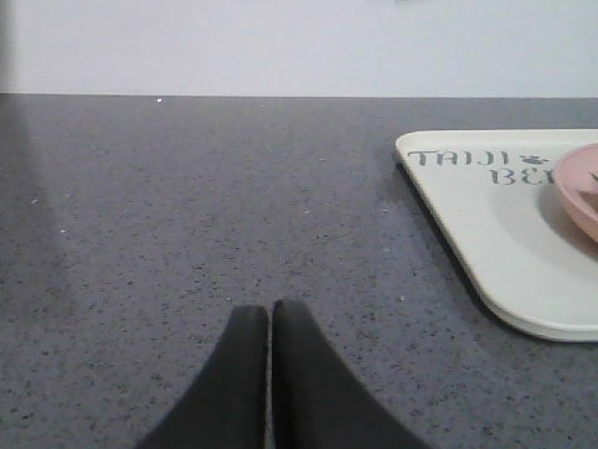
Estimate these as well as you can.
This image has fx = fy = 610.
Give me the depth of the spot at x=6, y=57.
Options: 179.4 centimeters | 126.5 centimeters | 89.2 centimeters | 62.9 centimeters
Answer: 62.9 centimeters
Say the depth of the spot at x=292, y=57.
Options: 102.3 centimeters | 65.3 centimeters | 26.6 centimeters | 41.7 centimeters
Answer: 65.3 centimeters
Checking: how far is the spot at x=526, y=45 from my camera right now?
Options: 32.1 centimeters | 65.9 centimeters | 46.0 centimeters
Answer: 65.9 centimeters
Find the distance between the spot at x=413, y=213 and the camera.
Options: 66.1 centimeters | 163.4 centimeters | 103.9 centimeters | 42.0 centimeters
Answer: 42.0 centimeters
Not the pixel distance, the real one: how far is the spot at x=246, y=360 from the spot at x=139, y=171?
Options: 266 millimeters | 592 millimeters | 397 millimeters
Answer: 397 millimeters
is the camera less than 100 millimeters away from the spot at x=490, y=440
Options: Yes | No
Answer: No
